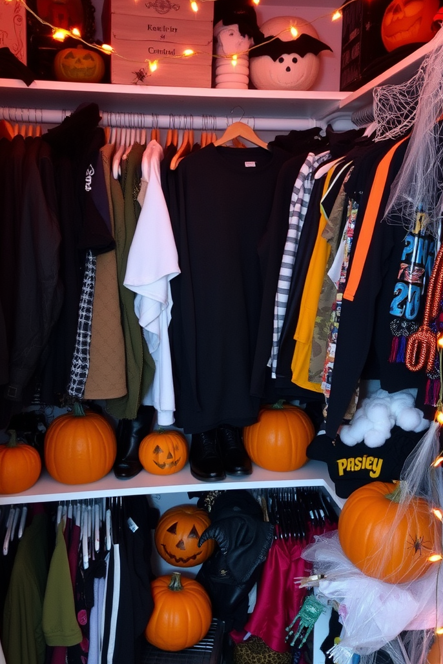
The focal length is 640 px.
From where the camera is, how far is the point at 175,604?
2.17 m

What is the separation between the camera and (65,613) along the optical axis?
2000 mm

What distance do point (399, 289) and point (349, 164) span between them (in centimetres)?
43

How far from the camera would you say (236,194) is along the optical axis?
2.06 meters

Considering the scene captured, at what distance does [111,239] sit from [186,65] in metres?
0.69

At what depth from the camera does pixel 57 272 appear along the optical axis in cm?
183

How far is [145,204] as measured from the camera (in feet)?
6.35

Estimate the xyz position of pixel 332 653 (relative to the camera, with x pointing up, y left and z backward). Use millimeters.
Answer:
(-902, -310, -1823)

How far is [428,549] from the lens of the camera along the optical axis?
5.42 feet

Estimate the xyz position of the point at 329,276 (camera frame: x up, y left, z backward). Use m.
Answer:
(0.15, -0.30, -1.76)

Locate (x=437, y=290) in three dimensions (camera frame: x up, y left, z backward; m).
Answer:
(0.09, -0.48, -1.42)

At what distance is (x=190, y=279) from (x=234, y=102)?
0.67 m

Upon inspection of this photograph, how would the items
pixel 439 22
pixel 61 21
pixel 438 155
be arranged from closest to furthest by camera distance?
pixel 438 155 → pixel 439 22 → pixel 61 21

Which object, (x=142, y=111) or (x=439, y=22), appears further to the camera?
(x=142, y=111)

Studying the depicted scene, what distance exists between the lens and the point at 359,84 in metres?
2.11

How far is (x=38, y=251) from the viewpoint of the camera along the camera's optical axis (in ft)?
6.00

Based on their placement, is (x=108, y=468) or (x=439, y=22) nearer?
(x=439, y=22)

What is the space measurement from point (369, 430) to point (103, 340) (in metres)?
0.82

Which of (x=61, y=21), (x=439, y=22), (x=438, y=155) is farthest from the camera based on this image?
(x=61, y=21)

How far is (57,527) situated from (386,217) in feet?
4.60

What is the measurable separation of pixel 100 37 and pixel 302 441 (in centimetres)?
163

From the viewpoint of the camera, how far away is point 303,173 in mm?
1930
